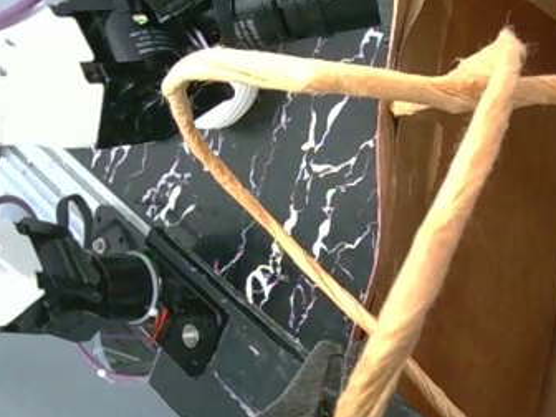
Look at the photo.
What's the distance to the spot at pixel <90, 71> from the camera position? Roughly is fine. Answer in a sentence.
In camera coordinates, the spot at pixel <90, 71> has a depth of 40cm.

I need the actual distance from the spot at pixel <50, 207> to the spot at pixel <249, 288>, not the on-screen one. Roughly is fine. Answer in a sentence.
The vector from the spot at pixel <50, 207> to the spot at pixel <249, 288> has a length of 30cm.

I need to know which is nearer the camera, the spot at pixel <174, 33> or the spot at pixel <50, 207>. Answer in a sentence.
Between the spot at pixel <174, 33> and the spot at pixel <50, 207>, the one more in the foreground is the spot at pixel <174, 33>.

From this vantage point, how far off is the spot at pixel <249, 288>? Roughly is fine. Answer in a sentence.
The spot at pixel <249, 288> has a depth from the camera of 60cm.

